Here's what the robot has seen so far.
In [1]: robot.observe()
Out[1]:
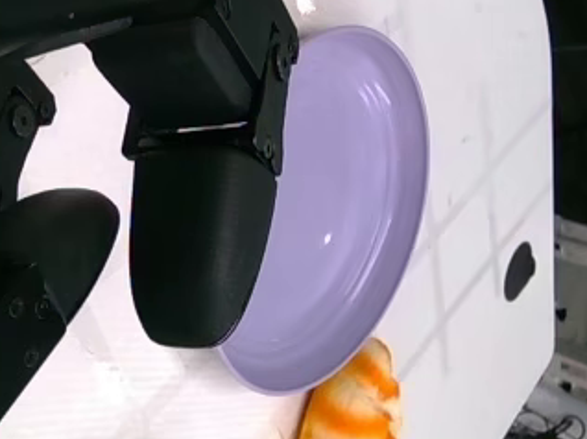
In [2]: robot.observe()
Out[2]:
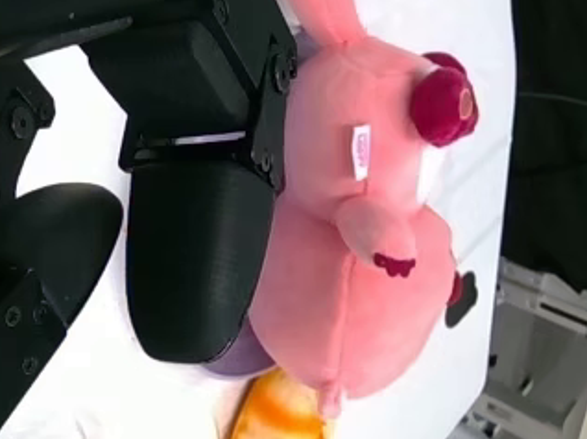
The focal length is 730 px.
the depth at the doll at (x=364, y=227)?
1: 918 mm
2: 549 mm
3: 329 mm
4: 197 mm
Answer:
3
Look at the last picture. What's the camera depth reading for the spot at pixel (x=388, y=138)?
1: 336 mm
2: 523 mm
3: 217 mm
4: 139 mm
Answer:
1
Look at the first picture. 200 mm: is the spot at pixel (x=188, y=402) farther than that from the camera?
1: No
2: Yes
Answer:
2
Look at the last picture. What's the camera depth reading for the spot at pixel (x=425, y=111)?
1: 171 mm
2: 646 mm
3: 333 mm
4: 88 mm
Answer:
3
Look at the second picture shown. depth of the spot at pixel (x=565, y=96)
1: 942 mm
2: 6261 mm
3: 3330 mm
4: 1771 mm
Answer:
1
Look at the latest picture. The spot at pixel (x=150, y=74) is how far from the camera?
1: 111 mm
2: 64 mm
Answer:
1
